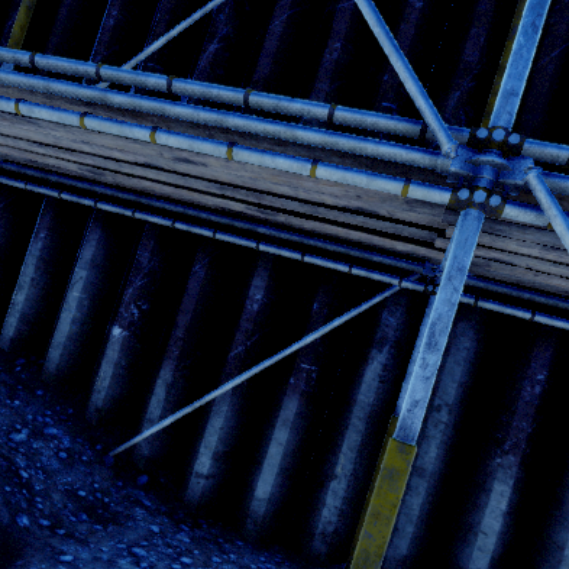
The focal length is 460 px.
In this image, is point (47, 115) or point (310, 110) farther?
point (47, 115)

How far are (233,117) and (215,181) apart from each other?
101cm

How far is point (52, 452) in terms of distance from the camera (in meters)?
3.14

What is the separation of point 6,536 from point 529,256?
3.07 meters

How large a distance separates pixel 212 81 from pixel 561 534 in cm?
416

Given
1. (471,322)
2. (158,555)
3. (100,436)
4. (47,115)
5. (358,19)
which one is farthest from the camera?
(358,19)

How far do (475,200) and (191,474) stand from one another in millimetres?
2740

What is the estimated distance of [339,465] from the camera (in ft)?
10.1

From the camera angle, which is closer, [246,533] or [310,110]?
[310,110]

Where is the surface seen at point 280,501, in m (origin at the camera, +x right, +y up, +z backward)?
(-0.03, -1.58, -3.18)

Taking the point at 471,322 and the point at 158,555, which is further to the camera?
the point at 471,322

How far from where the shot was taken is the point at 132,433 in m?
3.60

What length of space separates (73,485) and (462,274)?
279cm

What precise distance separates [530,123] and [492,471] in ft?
7.75

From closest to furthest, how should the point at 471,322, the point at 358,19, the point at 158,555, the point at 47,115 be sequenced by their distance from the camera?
the point at 47,115 < the point at 158,555 < the point at 471,322 < the point at 358,19

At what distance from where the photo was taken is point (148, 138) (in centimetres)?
203

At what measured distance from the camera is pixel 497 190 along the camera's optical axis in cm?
179

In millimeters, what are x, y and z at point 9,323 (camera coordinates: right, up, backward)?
(-2323, -352, -3945)

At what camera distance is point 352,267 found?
323cm

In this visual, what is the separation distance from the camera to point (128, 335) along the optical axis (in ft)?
12.1

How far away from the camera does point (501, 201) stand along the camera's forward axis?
63.7 inches

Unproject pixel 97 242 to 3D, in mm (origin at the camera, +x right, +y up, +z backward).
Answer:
(-1533, 318, -3922)

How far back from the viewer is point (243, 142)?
217 cm
